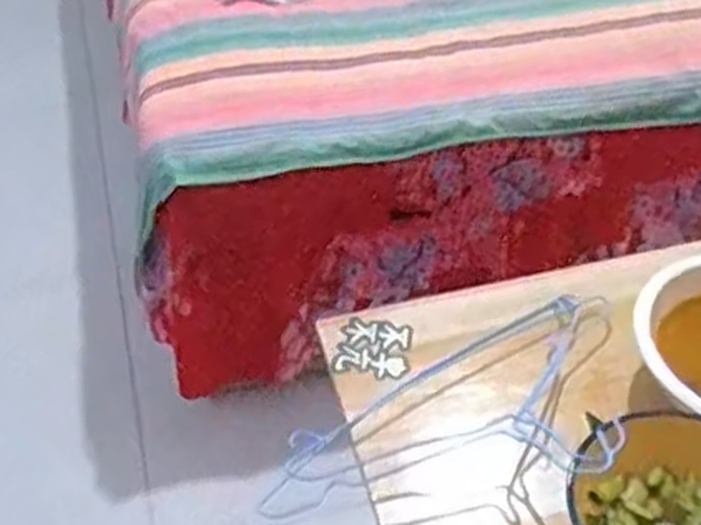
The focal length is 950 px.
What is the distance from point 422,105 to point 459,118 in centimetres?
5.5

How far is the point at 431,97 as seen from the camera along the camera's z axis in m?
1.32

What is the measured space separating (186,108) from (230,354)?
370mm

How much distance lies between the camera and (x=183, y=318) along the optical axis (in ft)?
4.55

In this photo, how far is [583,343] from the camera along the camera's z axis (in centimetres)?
95.3

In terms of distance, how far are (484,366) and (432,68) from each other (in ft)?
1.93

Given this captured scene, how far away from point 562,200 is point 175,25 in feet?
2.18

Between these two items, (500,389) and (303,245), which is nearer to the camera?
(500,389)

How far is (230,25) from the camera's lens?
1.46m

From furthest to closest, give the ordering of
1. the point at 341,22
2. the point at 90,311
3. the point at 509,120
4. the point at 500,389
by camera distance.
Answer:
the point at 90,311 > the point at 341,22 > the point at 509,120 > the point at 500,389

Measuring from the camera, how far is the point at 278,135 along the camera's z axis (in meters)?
1.27

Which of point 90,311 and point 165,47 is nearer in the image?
point 165,47

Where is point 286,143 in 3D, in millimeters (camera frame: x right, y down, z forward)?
(-86, -160, 1269)

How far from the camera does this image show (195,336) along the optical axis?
1.40 metres

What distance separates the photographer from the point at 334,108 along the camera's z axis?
1330 mm

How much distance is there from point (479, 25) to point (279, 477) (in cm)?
75.5

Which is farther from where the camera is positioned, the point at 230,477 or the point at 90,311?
the point at 90,311

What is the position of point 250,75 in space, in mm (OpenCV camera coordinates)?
(-150, -279, 1407)

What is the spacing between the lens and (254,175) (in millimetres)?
1283

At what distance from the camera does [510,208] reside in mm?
1420

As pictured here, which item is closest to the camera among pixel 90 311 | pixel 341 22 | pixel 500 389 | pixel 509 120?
pixel 500 389

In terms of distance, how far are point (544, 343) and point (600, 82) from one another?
1.789 feet

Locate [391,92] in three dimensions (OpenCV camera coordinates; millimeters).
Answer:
(58, -242, 1343)
